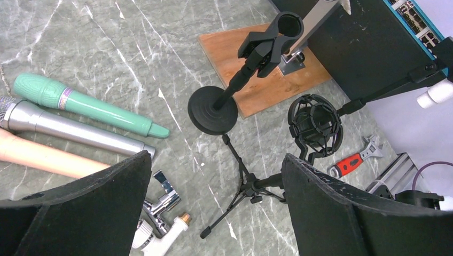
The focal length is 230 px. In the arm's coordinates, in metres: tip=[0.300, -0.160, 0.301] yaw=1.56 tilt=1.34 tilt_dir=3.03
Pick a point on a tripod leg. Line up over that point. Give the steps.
Tripod leg: at (207, 231)
Where the gripper would land: (156, 203)
Gap right in the image ≈ 0.090 m
Gap up in the image ≈ -0.041 m
Image right, in the arm's axes = (cos(yaw), sin(yaw)) = (cos(1.56), sin(1.56)) = (0.011, 1.000)
Image up, in the arm's axes = (-sin(yaw), cos(yaw)) = (-1.000, 0.011)
Move = gap right × image right + gap up × image up = 0.090 × (0.011, 1.000) + (-0.041) × (-1.000, 0.011) = (0.042, 0.090) m
Goal = tip + move = (0.300, -0.160) + (0.042, 0.090) = (0.342, -0.070) m
Length of the move = √(0.042² + 0.090²) = 0.099 m
Already lined up (within 0.02 m)? 0.099 ≥ 0.02, so no
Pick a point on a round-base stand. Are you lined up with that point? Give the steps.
Round-base stand: at (214, 122)
Where the gripper would land: (156, 203)
Gap right in the image ≈ 0.094 m
Gap up in the image ≈ 0.163 m
Image right, in the arm's axes = (cos(yaw), sin(yaw)) = (cos(1.56), sin(1.56)) = (0.011, 1.000)
Image up, in the arm's axes = (-sin(yaw), cos(yaw)) = (-1.000, 0.011)
Move = gap right × image right + gap up × image up = 0.094 × (0.011, 1.000) + 0.163 × (-1.000, 0.011) = (-0.162, 0.096) m
Goal = tip + move = (0.300, -0.160) + (-0.162, 0.096) = (0.138, -0.064) m
Length of the move = √((-0.162)² + 0.096²) = 0.188 m
Lined up (within 0.02 m)? 0.188 ≥ 0.02, so no
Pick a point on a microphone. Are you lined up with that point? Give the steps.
Microphone: at (38, 88)
Where the gripper would land: (156, 203)
Gap right in the image ≈ -0.195 m
Gap up in the image ≈ 0.149 m
Image right, in the arm's axes = (cos(yaw), sin(yaw)) = (cos(1.56), sin(1.56)) = (0.011, 1.000)
Image up, in the arm's axes = (-sin(yaw), cos(yaw)) = (-1.000, 0.011)
Move = gap right × image right + gap up × image up = -0.195 × (0.011, 1.000) + 0.149 × (-1.000, 0.011) = (-0.151, -0.193) m
Goal = tip + move = (0.300, -0.160) + (-0.151, -0.193) = (0.149, -0.353) m
Length of the move = √((-0.151)² + (-0.193)²) = 0.245 m
Lined up (within 0.02 m)? 0.245 ≥ 0.02, so no
